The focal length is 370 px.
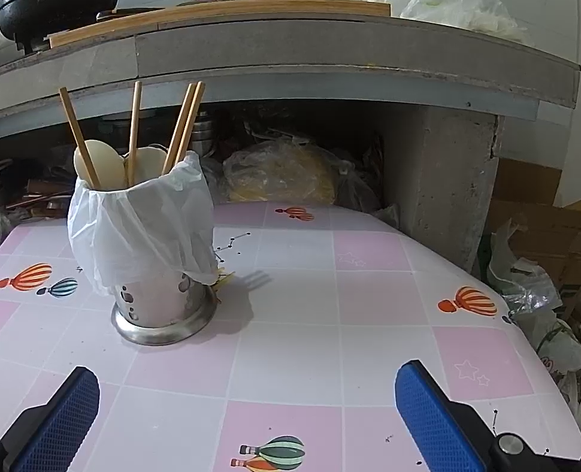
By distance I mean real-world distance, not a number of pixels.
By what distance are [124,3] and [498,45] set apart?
924 millimetres

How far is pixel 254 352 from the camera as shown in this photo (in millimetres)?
338

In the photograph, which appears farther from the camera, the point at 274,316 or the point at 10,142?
the point at 10,142

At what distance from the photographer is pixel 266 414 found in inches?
10.94

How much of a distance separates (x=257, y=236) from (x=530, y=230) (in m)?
0.649

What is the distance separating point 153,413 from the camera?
0.885ft

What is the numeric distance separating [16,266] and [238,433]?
439 millimetres

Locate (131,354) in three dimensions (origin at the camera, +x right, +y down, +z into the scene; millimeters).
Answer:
(-156, 117, 326)

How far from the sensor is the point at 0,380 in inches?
10.74

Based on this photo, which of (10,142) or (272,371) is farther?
(10,142)

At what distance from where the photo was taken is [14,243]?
1.629ft

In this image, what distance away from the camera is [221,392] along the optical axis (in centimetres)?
29.5

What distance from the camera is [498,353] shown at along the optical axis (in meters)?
0.332

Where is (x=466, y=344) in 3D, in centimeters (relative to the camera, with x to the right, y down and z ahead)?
(18.8, 10.8, 34.4)

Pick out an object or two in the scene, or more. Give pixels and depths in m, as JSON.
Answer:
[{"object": "stone counter", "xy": [309, 45], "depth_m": 0.389}, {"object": "steel utensil holder", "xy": [162, 303], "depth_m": 0.333}, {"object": "white plastic bag", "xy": [141, 231], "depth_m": 0.281}, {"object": "pink-tiled table", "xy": [309, 303], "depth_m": 0.402}]

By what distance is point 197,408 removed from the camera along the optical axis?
0.279m

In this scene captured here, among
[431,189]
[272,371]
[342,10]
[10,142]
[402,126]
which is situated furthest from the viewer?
[10,142]

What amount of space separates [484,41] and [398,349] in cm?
38.7
